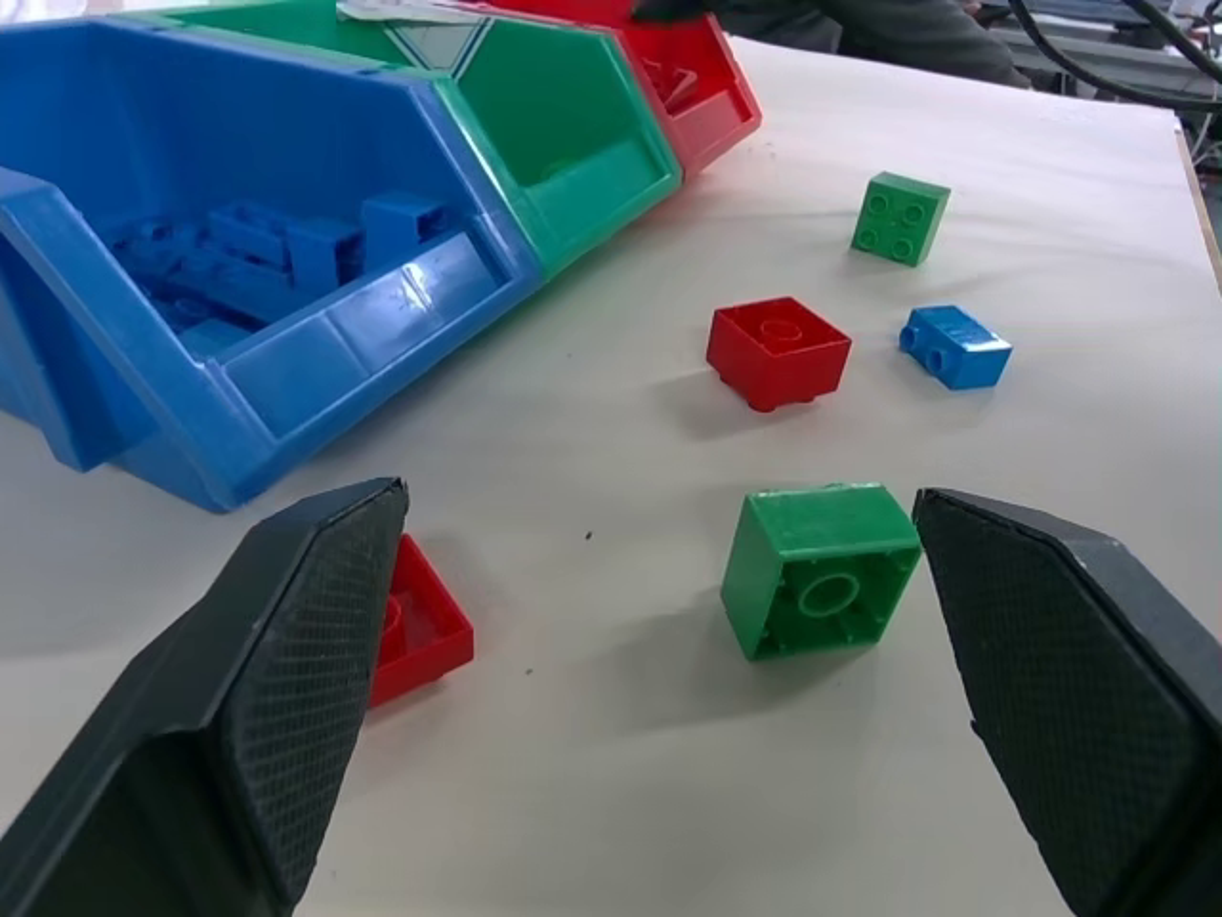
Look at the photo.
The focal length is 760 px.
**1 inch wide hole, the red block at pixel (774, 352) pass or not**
No.

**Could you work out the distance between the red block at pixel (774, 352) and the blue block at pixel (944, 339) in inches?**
My estimate is 2.7 inches.

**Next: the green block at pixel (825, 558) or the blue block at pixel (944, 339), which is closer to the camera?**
Looks like the green block.

